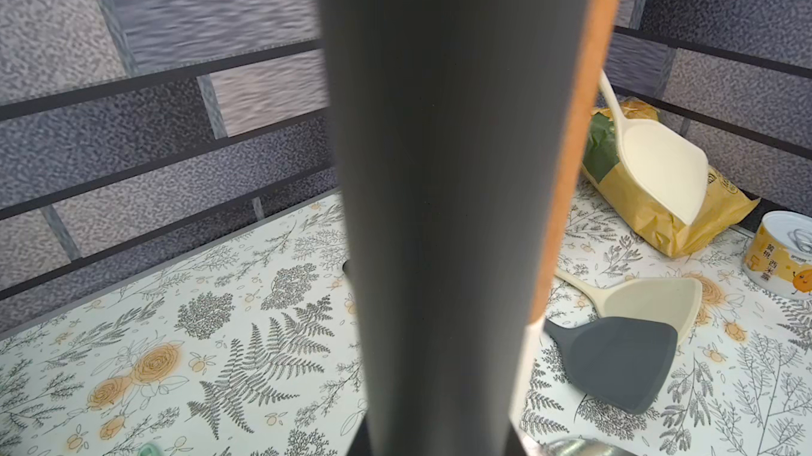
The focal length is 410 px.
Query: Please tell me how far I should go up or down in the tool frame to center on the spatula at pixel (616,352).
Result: Down: 8.6 inches.
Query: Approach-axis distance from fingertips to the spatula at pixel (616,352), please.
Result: 8.1 inches.
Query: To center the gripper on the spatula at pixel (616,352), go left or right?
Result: Right.
